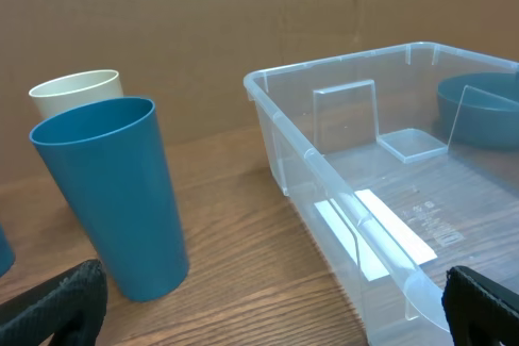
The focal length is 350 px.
Prompt: Would a sideways shift to the camera's left take the gripper away from or toward the dark blue tall cup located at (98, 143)?
Response: toward

Prompt: To slide the dark blue tall cup to the horizontal centre of the photo, which way should it move, left or right?
Response: right

Prompt: To slide the container located at (419, 201) away from the centre of the photo, which side of it should I push, left or right?
Response: left

